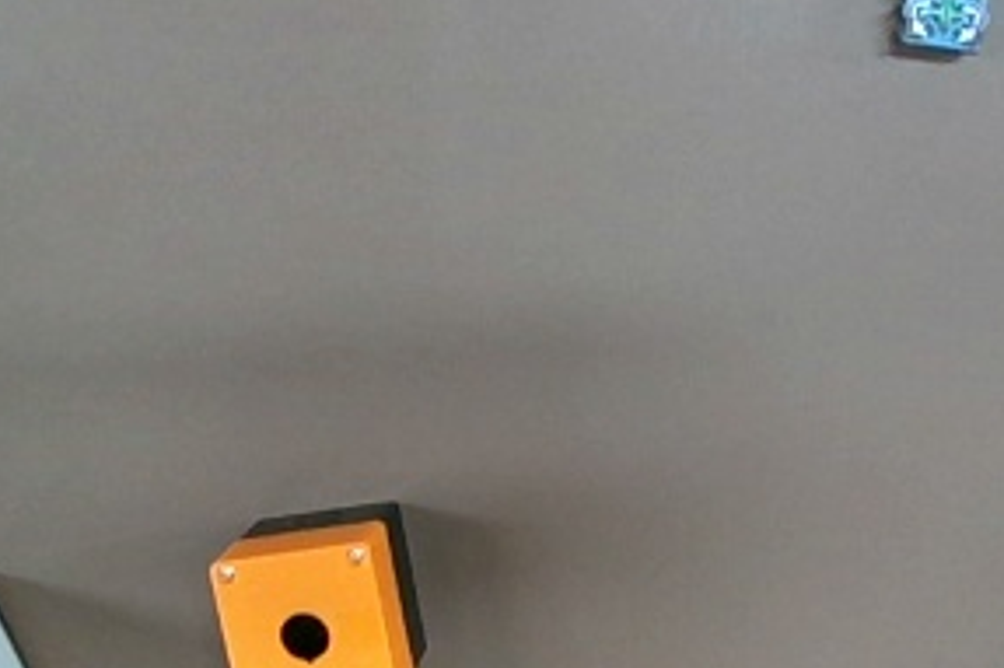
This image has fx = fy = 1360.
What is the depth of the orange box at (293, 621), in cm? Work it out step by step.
Real size: about 8.4 cm
Opposite edges: (225, 634), (414, 599)
Size in the image = sqrt((414 - 225)^2 + (634 - 599)^2) = 192 px
Distance from the camera = focal length * real size / size in the image = 1360 * 8.4 / 192 = 59.5 cm
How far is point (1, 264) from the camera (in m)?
0.63
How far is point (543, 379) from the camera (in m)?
0.63
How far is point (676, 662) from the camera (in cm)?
65.5
